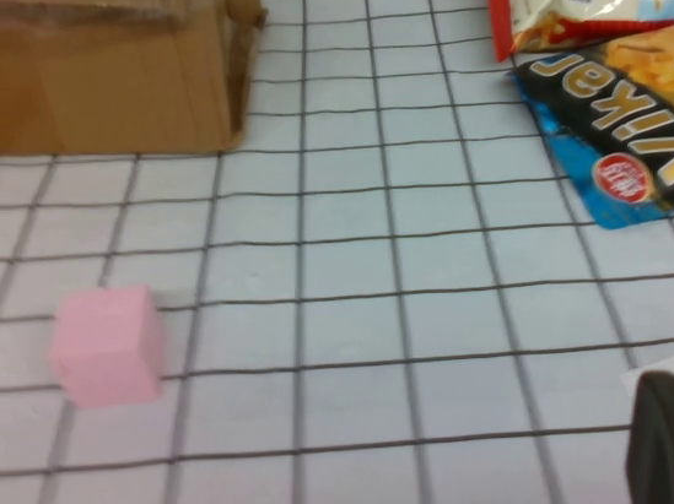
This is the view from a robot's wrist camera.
[request] Would you mind estimating how wide the pink cube is in centimeters? Digits only.
[reply] 4.8
[request] Range to the pink cube in centimeters? Digits only.
[reply] 30.2
